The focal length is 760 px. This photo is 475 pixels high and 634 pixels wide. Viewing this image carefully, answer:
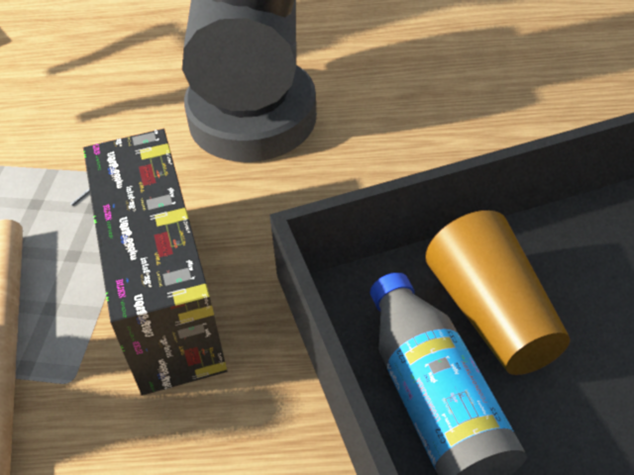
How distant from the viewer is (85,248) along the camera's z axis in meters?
0.64

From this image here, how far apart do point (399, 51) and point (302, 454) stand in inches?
17.97

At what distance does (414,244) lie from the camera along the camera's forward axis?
0.63 m

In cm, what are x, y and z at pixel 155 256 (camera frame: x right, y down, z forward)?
(-10.9, 1.3, 50.7)

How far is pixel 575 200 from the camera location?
0.66 metres

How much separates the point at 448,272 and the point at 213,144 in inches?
10.17

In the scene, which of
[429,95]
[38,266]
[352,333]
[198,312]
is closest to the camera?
[198,312]

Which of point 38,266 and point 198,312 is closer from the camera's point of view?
point 198,312

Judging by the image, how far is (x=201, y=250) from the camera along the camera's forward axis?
0.64 metres

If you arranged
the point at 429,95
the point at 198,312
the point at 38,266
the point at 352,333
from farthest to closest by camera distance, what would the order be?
the point at 429,95
the point at 38,266
the point at 352,333
the point at 198,312

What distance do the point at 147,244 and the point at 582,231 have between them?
35.4 centimetres

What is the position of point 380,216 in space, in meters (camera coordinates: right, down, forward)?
(0.049, -0.016, 0.589)

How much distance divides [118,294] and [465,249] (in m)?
0.24

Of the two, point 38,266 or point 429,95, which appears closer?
point 38,266

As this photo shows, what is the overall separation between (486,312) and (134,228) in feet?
0.82

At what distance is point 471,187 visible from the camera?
1.973 ft

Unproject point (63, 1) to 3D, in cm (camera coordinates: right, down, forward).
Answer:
(-30.0, -28.0, 89.0)

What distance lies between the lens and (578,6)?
0.84m

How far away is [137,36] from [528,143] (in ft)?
1.52

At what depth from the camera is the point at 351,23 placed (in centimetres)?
83.9

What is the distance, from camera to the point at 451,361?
1.625ft

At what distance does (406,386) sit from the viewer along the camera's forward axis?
1.646ft
